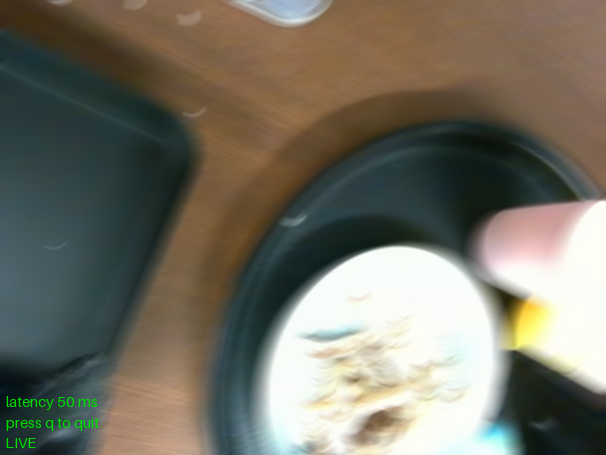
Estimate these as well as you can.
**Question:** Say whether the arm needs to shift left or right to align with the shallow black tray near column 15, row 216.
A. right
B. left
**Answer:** B

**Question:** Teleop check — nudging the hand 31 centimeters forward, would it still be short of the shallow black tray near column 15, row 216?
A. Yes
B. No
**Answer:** B

